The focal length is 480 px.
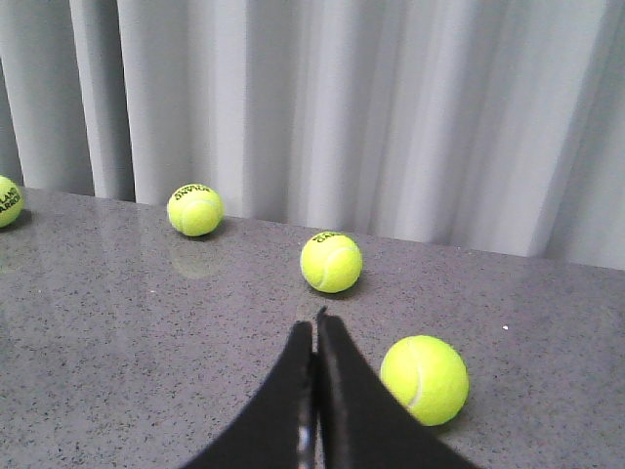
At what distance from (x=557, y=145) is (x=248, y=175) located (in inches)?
15.30

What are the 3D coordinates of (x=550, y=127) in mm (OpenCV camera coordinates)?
(289, -115, 583)

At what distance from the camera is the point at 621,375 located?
0.45 meters

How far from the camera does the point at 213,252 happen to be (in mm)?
595

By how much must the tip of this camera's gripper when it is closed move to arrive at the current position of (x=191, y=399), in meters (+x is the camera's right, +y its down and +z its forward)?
(-0.097, 0.109, 0.271)

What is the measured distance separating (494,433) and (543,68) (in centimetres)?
41.6

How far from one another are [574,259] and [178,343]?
21.76 inches

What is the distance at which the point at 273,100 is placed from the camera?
2.074ft

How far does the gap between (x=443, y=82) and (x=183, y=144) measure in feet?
1.20

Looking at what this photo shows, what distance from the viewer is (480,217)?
2.223 ft

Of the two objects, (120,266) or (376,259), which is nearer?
(120,266)

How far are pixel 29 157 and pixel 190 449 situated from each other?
0.55 metres

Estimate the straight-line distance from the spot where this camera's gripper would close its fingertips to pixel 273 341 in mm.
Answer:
351

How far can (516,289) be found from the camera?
571mm

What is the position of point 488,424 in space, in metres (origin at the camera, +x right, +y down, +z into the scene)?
(0.143, 0.160, 0.387)

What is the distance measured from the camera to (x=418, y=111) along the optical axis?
2.028 feet

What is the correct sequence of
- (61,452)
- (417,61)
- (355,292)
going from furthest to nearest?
1. (417,61)
2. (355,292)
3. (61,452)

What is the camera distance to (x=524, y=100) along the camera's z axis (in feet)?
1.95

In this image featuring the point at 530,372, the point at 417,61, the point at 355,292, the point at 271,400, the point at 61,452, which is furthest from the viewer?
the point at 417,61

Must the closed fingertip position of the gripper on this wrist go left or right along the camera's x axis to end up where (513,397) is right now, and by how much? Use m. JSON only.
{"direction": "right", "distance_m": 0.171}

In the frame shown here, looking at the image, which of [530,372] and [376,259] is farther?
[376,259]

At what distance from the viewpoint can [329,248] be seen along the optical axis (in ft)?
1.66

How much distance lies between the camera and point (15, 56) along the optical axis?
0.64 metres

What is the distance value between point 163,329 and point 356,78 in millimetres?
372

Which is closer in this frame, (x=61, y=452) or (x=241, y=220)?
(x=61, y=452)

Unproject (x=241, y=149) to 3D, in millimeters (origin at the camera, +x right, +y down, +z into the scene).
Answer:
(-90, -99, 639)

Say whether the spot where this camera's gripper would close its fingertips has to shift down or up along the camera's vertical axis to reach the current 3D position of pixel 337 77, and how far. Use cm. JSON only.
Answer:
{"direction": "up", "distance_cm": 21.2}
